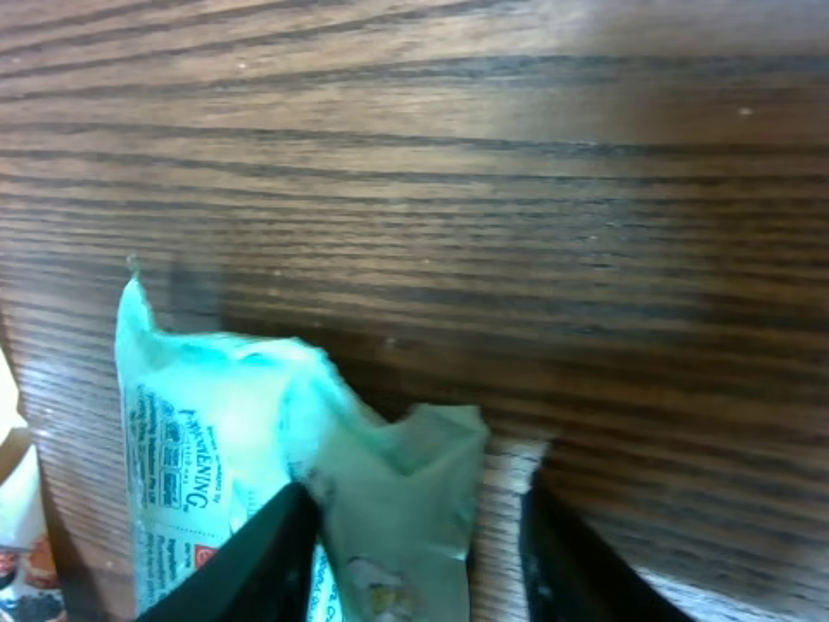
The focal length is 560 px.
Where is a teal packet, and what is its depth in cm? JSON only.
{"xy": [246, 420], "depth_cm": 9.4}
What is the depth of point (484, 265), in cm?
8.8
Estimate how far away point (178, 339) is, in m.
0.098
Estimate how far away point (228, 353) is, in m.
0.094
